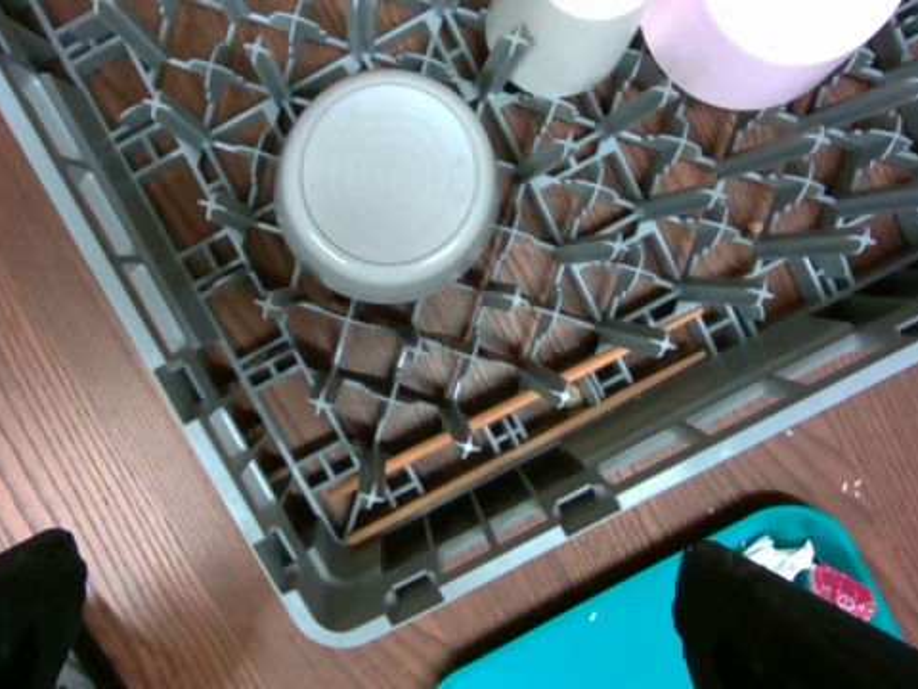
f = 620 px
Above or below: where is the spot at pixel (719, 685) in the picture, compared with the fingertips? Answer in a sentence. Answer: The spot at pixel (719, 685) appears below the fingertips in the picture.
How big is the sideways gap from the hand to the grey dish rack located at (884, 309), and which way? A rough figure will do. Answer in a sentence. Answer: Compared with the fingertips, the grey dish rack sits off to the side by 27 cm to the right.
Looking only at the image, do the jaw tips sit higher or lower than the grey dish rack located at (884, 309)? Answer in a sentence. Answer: The jaw tips are lower in the image.
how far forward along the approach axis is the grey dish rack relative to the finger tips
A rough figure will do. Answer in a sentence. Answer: Looking down the gripper's axis, the fingertips are behind the grey dish rack by 23 cm.
